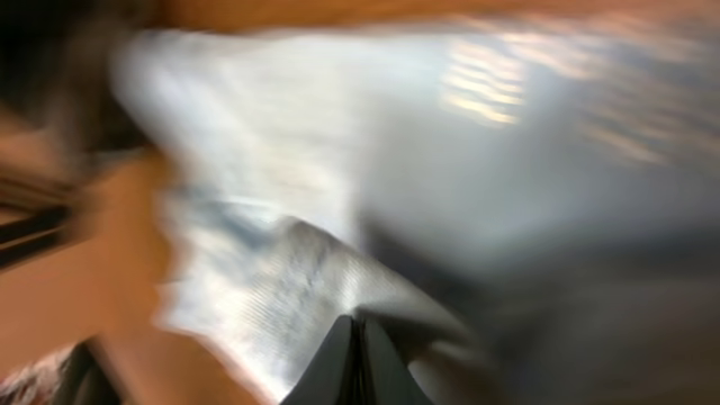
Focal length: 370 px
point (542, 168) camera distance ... 11.8 cm
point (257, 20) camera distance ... 20.7 cm
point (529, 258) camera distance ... 12.3 cm
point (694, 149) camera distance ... 9.4 cm
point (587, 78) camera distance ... 10.8 cm
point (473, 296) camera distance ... 13.6 cm
